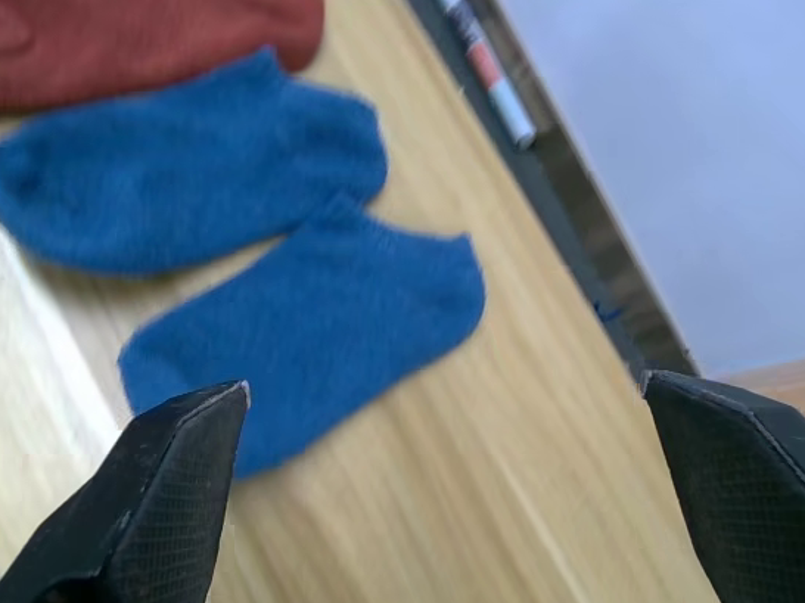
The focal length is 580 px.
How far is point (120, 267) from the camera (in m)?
0.217
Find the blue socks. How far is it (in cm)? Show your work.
Position in the image: (251, 233)
Edges: (2, 223), (375, 115)
Span in pixels = sqrt((375 - 2)^2 + (223 - 115)^2) = 388 px
Actual span: about 17.9 cm
Distance = focal length * actual span / span in pixels = 580 * 17.9 / 388 = 26.8 cm
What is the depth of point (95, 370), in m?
0.211
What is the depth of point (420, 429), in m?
0.259
